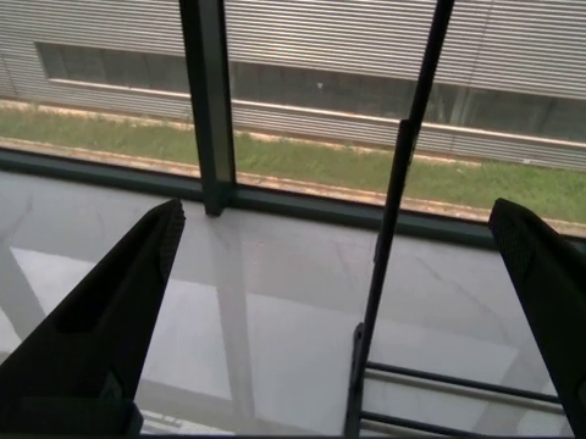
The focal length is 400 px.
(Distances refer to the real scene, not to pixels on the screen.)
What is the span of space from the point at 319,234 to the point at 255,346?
452 mm

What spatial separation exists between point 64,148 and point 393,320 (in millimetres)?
1341

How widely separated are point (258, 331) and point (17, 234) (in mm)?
798

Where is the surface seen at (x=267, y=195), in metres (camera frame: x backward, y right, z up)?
(-1.374, -0.084, 0.082)

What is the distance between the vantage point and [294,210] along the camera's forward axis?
1.34m

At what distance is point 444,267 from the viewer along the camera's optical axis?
47.84 inches

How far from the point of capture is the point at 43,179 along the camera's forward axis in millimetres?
1431

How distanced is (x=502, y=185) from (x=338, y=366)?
80.0 centimetres

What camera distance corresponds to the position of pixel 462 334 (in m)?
1.03

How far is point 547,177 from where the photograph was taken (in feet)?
4.02

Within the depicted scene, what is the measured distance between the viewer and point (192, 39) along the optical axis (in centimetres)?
100.2

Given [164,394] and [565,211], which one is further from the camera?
[565,211]

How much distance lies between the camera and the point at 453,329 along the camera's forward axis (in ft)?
3.44

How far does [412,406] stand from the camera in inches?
35.43

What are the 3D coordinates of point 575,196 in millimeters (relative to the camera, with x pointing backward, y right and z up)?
(-1229, 891, 71)

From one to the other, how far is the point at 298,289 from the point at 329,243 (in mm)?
216

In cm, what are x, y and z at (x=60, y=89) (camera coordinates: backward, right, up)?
(-141.1, -81.3, 45.6)

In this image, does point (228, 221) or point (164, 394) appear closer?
point (164, 394)

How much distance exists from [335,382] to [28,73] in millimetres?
1437

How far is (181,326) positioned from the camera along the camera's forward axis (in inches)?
39.54

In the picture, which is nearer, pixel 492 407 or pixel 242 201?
pixel 492 407
